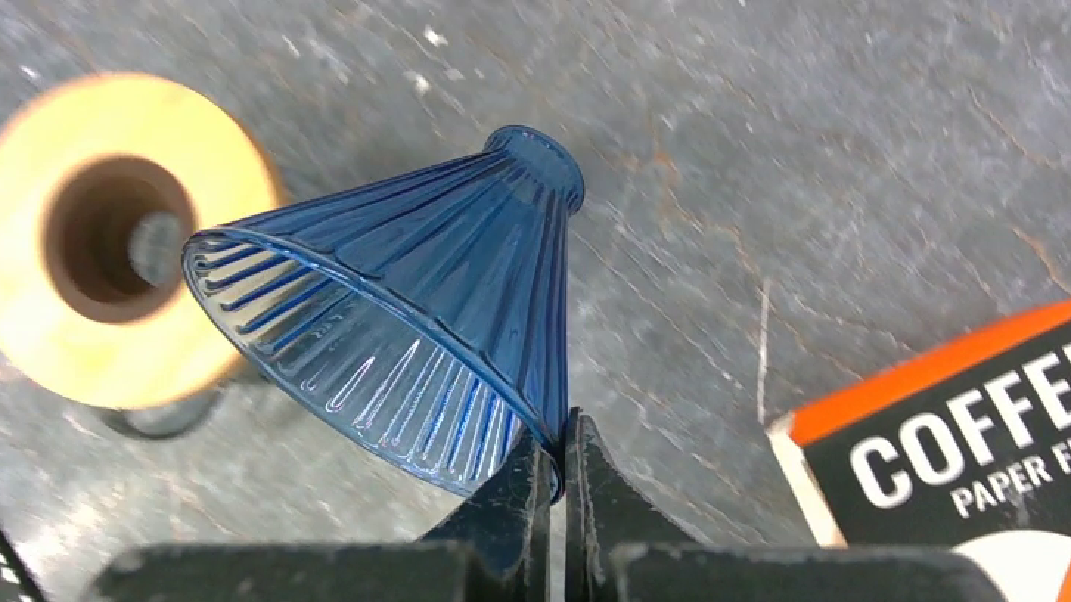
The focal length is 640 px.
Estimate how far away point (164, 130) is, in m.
0.23
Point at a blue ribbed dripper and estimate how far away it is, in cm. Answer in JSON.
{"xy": [381, 288], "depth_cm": 12.1}
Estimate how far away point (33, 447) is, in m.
0.35
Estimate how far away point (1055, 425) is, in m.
0.24
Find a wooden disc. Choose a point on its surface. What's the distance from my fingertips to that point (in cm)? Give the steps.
Where the fingertips would meet: at (561, 428), depth: about 15.0 cm
Wooden disc: at (121, 151), depth: about 22.7 cm
Forward = object depth - fingertip depth = 22.7 - 15.0 = 7.7 cm
Right of the fingertips: about -15.9 cm
Down from the fingertips: about -9.0 cm
Straight-line distance = sqrt(forward^2 + right^2 + down^2) = sqrt(7.7^2 + (-15.9)^2 + (-9.0)^2) = 19.8 cm
